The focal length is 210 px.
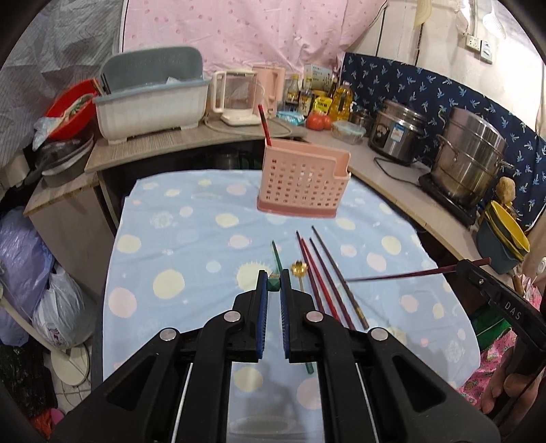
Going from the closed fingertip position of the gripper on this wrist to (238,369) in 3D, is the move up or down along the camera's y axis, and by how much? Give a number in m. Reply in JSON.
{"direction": "down", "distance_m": 0.146}

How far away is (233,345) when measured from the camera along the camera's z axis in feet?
0.220

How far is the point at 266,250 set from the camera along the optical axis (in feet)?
1.205

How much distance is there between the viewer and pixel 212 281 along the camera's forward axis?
0.987ft

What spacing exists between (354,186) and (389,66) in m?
0.883

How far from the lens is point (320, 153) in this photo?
42.9 cm

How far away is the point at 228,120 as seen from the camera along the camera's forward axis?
70.2 cm

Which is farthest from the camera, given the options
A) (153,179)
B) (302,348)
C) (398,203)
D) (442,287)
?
(398,203)

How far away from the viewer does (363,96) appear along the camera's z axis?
3.497 ft

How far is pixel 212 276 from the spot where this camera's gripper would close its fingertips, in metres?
0.208

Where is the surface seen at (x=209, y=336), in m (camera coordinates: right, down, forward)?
(-0.023, 0.042, 0.065)

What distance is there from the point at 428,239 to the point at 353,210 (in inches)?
11.23

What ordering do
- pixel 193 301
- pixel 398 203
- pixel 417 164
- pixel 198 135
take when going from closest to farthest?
pixel 193 301, pixel 398 203, pixel 198 135, pixel 417 164

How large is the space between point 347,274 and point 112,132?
0.750 meters

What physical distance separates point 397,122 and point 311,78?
0.563m

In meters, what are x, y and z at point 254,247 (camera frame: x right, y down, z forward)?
(-0.034, 0.046, 0.370)

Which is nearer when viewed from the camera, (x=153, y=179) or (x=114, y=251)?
(x=114, y=251)

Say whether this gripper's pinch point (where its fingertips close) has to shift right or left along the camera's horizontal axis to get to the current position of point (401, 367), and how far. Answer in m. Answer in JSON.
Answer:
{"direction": "right", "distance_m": 0.043}

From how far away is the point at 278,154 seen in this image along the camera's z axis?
373mm

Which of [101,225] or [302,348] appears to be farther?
[101,225]

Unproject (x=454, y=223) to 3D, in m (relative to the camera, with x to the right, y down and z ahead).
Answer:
(0.606, 0.008, 0.512)

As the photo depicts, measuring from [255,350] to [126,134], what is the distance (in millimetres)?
724

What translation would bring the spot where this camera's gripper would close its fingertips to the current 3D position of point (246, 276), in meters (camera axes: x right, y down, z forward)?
(-0.042, 0.051, 0.190)

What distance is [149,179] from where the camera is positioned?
49.2 cm

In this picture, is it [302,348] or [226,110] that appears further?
[226,110]

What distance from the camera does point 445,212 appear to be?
0.557m

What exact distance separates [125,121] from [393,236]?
2.683 ft
